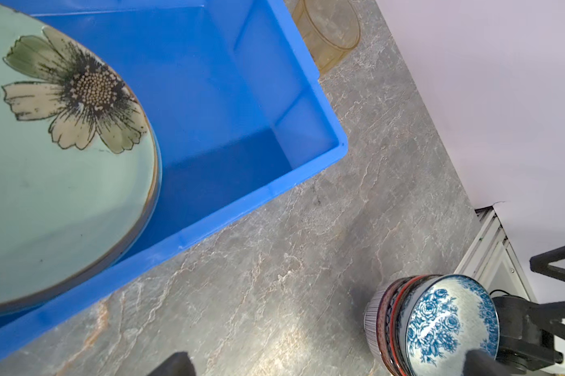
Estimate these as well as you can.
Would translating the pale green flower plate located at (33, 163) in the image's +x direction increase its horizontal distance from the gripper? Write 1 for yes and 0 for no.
0
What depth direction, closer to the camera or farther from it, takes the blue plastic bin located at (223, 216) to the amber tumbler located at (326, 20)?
farther
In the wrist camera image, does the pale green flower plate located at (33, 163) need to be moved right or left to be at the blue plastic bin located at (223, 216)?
right
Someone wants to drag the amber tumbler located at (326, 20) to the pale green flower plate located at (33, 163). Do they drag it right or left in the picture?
left
